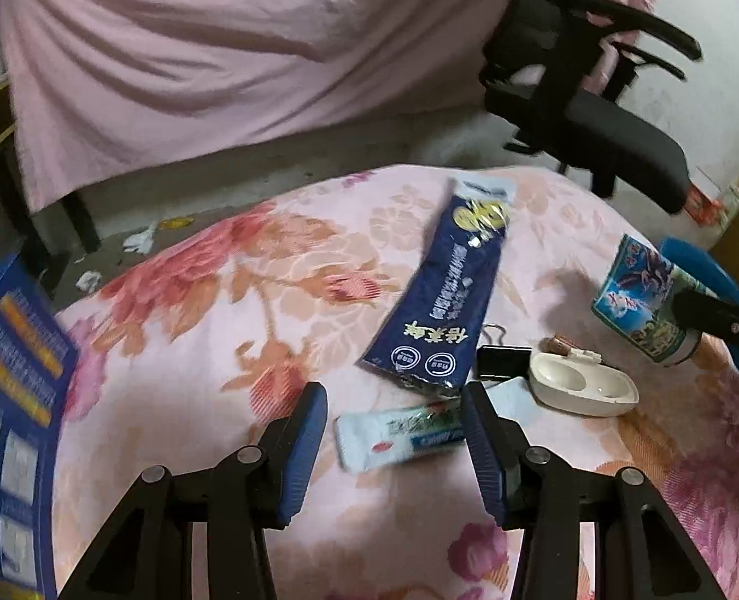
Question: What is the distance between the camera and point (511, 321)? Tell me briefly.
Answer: 160 mm or so.

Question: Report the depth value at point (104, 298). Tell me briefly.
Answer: 179 mm or so.

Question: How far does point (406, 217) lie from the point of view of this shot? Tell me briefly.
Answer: Maybe 196 mm.

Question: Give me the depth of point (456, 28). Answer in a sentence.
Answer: That's 654 mm.

